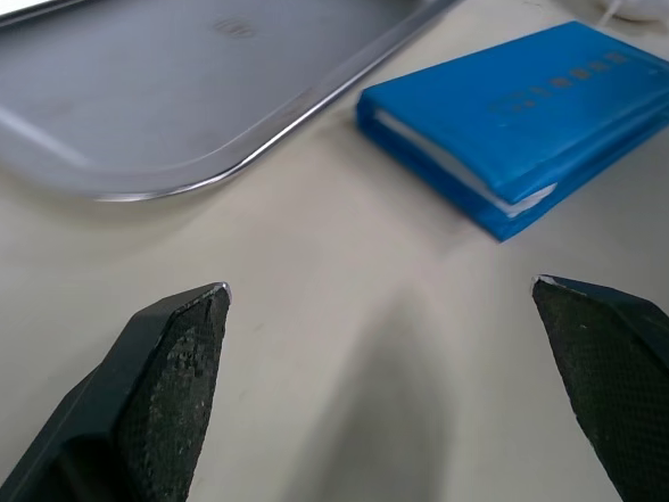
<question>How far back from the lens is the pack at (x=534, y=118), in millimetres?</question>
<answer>188 mm</answer>
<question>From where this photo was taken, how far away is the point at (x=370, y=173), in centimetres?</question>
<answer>19.4 cm</answer>
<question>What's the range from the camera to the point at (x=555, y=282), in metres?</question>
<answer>0.093 m</answer>
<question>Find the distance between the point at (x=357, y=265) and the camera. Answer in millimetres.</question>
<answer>160 mm</answer>
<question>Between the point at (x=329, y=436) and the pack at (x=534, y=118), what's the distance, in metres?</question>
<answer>0.153 m</answer>
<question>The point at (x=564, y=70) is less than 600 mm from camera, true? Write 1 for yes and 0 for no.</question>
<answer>1</answer>
